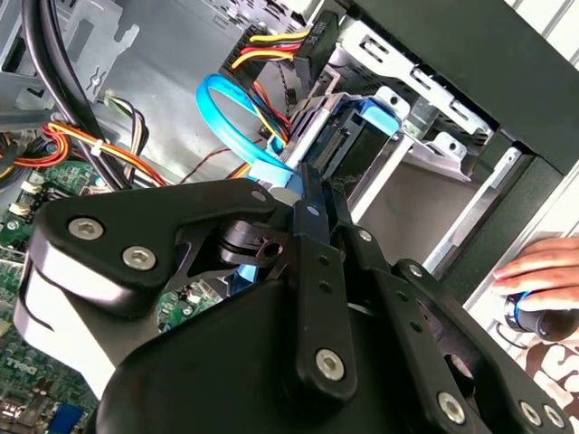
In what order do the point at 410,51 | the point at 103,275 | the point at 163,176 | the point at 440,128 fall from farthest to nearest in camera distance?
the point at 163,176
the point at 440,128
the point at 410,51
the point at 103,275

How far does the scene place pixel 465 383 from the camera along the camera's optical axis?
0.094 m

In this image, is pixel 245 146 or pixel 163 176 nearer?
pixel 245 146

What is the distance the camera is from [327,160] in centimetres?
16.8

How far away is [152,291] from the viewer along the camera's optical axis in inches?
2.69

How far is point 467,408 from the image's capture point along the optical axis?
66 mm

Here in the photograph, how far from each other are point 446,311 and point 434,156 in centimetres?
10.6

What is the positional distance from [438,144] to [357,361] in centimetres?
12.3

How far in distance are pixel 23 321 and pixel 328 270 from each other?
6.9 centimetres

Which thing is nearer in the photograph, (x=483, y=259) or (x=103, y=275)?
(x=103, y=275)

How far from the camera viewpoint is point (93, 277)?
0.211 feet

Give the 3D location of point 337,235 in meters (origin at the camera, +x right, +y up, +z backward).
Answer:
(0.018, -0.007, -0.130)

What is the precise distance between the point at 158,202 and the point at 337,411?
2.40 inches

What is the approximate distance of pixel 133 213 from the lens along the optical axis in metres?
0.080

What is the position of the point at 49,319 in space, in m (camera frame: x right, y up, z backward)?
(-0.048, -0.021, -0.071)

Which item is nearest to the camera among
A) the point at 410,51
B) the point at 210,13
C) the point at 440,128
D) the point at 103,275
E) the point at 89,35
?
the point at 103,275

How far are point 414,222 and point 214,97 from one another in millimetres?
188

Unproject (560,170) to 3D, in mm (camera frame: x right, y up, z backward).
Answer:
(122, 20, -158)

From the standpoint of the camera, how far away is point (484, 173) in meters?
0.161

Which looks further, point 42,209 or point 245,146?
point 245,146

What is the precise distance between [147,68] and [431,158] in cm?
22.9

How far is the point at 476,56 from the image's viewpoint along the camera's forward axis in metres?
0.141

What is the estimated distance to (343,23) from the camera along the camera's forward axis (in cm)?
13.8
